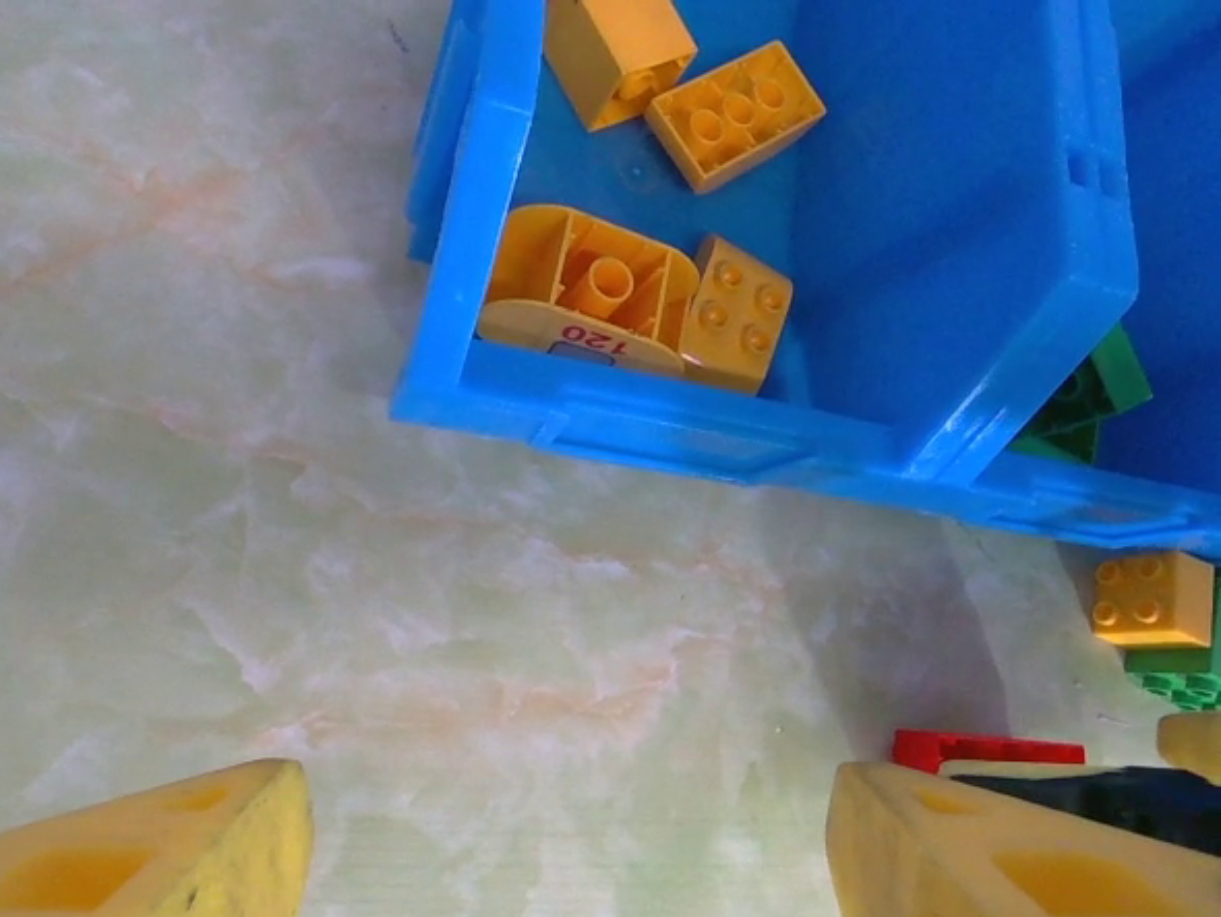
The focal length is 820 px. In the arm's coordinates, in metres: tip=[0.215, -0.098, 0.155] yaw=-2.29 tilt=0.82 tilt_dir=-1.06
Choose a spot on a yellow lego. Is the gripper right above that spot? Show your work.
Yellow lego: at (731, 119)
Spot straight below the gripper: (392, 721)
Gap right in the picture ≈ 0.097 m
Gap up in the picture ≈ 0.201 m
Picture right, in the arm's axes = (cos(yaw), sin(yaw)) = (cos(-2.29), sin(-2.29)) = (-0.659, -0.752)
Picture up, in the arm's axes = (-sin(yaw), cos(yaw)) = (0.752, -0.659)
Move = gap right × picture right + gap up × picture up = 0.097 × (-0.659, -0.752) + 0.201 × (0.752, -0.659) = (0.087, -0.205) m
Goal = tip + move = (0.215, -0.098) + (0.087, -0.205) = (0.302, -0.303) m
Distance to move = √(0.087² + (-0.205)²) = 0.223 m
Lined up (within 0.02 m)? 0.223 ≥ 0.02, so no
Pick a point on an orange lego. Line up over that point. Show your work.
Orange lego: at (739, 309)
Spot straight below the gripper: (392, 721)
Gap right in the picture ≈ 0.100 m
Gap up in the picture ≈ 0.132 m
Picture right, in the arm's axes = (cos(yaw), sin(yaw)) = (cos(-2.29), sin(-2.29)) = (-0.659, -0.752)
Picture up, in the arm's axes = (-sin(yaw), cos(yaw)) = (0.752, -0.659)
Move = gap right × picture right + gap up × picture up = 0.100 × (-0.659, -0.752) + 0.132 × (0.752, -0.659) = (0.033, -0.162) m
Goal = tip + move = (0.215, -0.098) + (0.033, -0.162) = (0.248, -0.260) m
Distance to move = √(0.033² + (-0.162)²) = 0.165 m
Lined up before moving (within 0.02 m)? 0.165 ≥ 0.02, so no
